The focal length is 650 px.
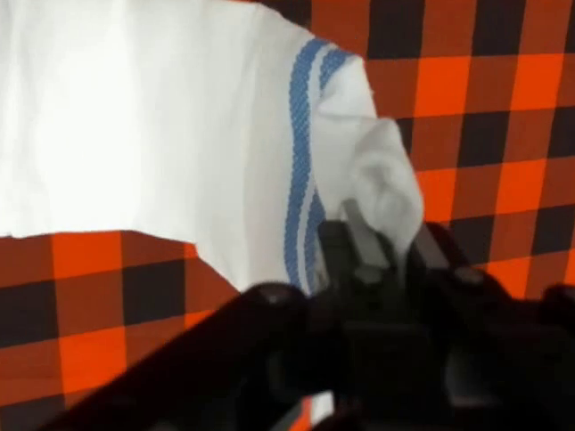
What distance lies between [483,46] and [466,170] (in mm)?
88

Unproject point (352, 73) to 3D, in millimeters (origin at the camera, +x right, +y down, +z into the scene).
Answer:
(18, -39, 178)

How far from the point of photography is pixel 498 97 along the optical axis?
0.46 meters

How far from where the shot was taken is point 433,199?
1.551ft

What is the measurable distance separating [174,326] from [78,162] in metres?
0.14

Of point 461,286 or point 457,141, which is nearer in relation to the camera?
point 461,286

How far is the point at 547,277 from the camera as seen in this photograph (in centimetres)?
54.3

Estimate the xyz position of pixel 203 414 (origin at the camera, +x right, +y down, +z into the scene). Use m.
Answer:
(-0.013, 0.030, 0.099)

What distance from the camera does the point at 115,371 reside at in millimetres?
425

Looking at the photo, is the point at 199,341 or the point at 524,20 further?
the point at 524,20

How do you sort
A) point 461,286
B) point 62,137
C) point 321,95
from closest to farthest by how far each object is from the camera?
point 461,286
point 321,95
point 62,137

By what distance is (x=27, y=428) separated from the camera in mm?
417

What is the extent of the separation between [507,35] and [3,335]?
38.0cm

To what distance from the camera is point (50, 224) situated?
35.6 centimetres

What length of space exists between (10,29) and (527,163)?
1.205 ft

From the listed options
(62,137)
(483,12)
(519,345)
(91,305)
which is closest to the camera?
(519,345)

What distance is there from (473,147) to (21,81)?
307mm

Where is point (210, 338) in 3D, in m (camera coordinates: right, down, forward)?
(-0.013, 0.021, 0.110)

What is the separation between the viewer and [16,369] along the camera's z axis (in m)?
0.40

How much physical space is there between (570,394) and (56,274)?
1.129 ft

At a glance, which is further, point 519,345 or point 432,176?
point 432,176

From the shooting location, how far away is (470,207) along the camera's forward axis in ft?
1.60

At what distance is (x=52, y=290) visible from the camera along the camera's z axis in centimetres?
39.2
